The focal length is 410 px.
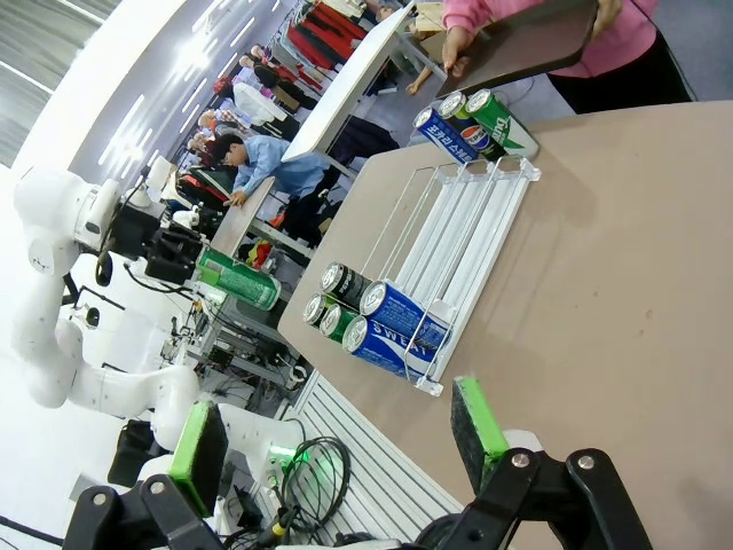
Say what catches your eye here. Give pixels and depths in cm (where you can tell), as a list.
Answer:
- tray (538,40)
- held can (234,279): 59.0 cm

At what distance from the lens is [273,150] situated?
265.0 cm

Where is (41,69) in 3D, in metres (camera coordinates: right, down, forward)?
(-3.299, -2.181, 2.862)

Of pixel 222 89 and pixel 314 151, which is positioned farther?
pixel 222 89

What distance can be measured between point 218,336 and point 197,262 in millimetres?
2402

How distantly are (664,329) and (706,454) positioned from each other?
13.8 centimetres

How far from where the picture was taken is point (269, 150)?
8.653 ft

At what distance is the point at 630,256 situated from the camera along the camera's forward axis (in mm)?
416

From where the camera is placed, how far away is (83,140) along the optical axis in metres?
3.292

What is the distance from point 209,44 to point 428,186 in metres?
5.392

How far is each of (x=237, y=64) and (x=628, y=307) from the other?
6179 mm

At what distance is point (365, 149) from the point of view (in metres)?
3.018

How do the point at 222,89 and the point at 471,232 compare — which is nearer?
the point at 471,232

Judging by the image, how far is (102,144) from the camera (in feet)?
12.484

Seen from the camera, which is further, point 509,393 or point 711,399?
point 509,393

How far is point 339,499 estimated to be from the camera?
83.4cm

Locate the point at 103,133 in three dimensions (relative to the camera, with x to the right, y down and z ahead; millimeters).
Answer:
(-2855, -1635, 3675)

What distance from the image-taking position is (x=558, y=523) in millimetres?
92
